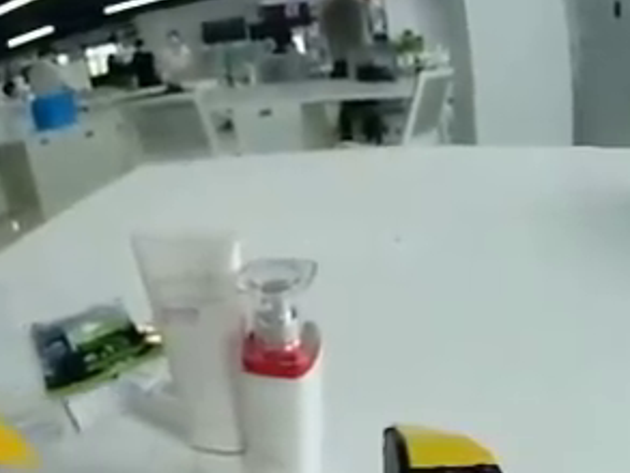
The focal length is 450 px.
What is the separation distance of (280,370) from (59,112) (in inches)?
127.47

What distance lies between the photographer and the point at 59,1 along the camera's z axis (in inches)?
159.98

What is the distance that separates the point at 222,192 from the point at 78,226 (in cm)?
30.9

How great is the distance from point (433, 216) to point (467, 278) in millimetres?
209

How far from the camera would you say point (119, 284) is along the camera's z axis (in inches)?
22.81

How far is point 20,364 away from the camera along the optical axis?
0.406m

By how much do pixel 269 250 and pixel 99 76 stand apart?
495.6cm

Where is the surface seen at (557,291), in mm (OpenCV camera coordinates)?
(299, 62, 491)

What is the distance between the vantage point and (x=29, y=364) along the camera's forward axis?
40.6cm

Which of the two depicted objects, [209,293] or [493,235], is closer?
[209,293]

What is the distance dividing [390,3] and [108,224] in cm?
445.3

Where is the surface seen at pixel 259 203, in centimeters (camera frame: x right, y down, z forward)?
(-10.5, -6.2, 85.2)

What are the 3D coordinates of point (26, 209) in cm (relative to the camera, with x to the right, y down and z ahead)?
(-228.2, -22.3, 312.0)

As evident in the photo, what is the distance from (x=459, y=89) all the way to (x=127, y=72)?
12.199 ft

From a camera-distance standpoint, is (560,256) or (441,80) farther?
(441,80)

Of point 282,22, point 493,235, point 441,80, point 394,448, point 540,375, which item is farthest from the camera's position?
point 282,22

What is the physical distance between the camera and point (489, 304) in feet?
1.587

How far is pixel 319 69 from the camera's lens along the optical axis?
13.770ft

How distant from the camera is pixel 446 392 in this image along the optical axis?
1.199 feet

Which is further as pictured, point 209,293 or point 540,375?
point 540,375

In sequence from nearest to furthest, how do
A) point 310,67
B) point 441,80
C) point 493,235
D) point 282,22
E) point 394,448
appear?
point 394,448, point 493,235, point 441,80, point 310,67, point 282,22

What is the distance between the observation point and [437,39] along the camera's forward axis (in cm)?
438.2

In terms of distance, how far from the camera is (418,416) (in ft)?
1.128
